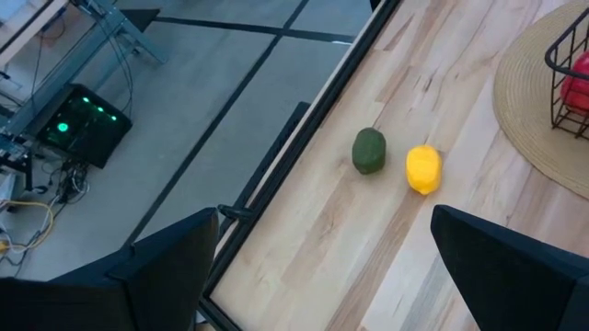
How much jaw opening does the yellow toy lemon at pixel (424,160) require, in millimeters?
about 44 millimeters
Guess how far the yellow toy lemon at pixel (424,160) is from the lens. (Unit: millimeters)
about 402 millimeters
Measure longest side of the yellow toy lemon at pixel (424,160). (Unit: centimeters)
about 7 centimeters
